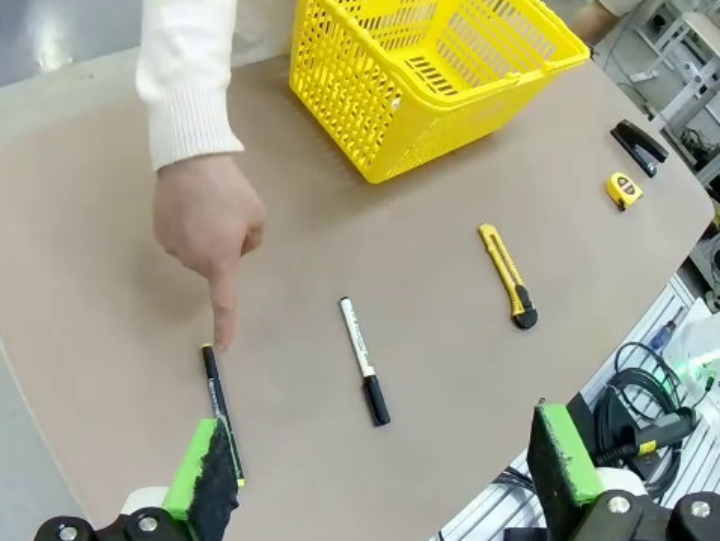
- What's the z-distance of pixel (646, 56) from the camera?
1) 350.1 centimeters 2) 163.3 centimeters
- 1) 350.1 centimeters
- what depth is pixel (318, 407) at
1) 26.5 centimeters 2) 50.9 centimeters
- 2) 50.9 centimeters
- How far does the camera sit from pixel (690, 149)?
1) 297.3 centimeters 2) 143.9 centimeters 3) 206.8 centimeters
- 1) 297.3 centimeters
- Pixel (422, 348) is how far from the camera?
1) 57.8 centimeters 2) 12.6 centimeters 3) 27.0 centimeters 4) 5.9 centimeters
- 1) 57.8 centimeters
- the camera and pixel (371, 404) less than 85 centimeters apart?
1) Yes 2) No
- 1) Yes
- Guess how far pixel (636, 178) is from the lens.
1) 89.7 centimeters 2) 679.9 centimeters 3) 176.2 centimeters 4) 346.1 centimeters
- 1) 89.7 centimeters
